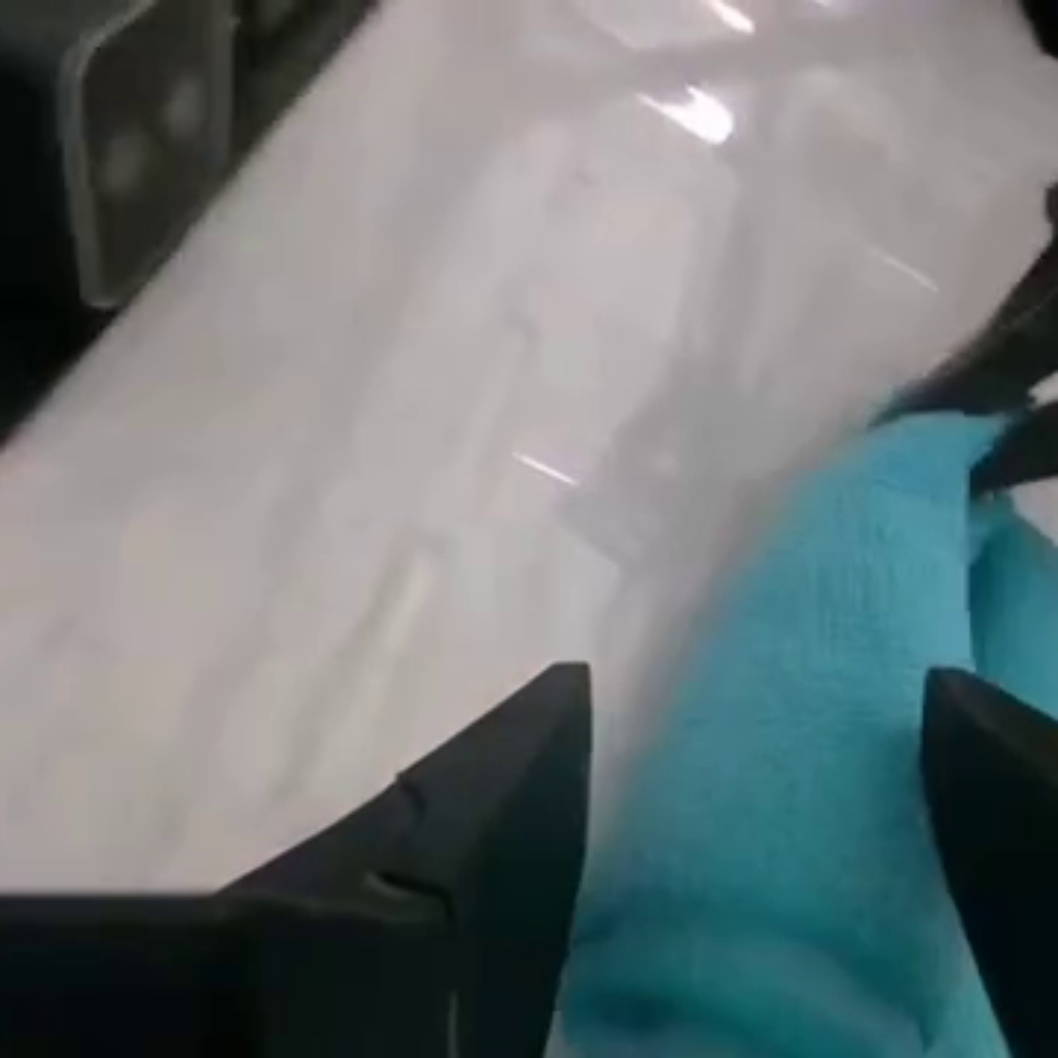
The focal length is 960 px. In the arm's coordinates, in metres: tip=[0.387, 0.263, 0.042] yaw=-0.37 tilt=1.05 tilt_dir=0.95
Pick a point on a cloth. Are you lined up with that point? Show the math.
Cloth: at (765, 938)
Where the gripper would land if lowered straight down: (692, 753)
Gap right in the picture: about 0.006 m
Gap up in the picture: about -0.023 m
Picture right, in the arm's axes = (cos(yaw), sin(yaw)) = (cos(-0.37), sin(-0.37)) = (0.932, -0.362)
Picture up, in the arm's axes = (-sin(yaw), cos(yaw)) = (0.362, 0.932)
Move = gap right * picture right + gap up * picture up = 0.006 * (0.932, -0.362) + (-0.023) * (0.362, 0.932) = (-0.003, -0.024) m
Goal = tip + move = (0.387, 0.263) + (-0.003, -0.024) = (0.384, 0.239) m
Distance to move = sqrt((-0.003)^2 + (-0.024)^2) = 0.024 m
Lined up (within 0.02 m)? 0.024 >= 0.02, so no
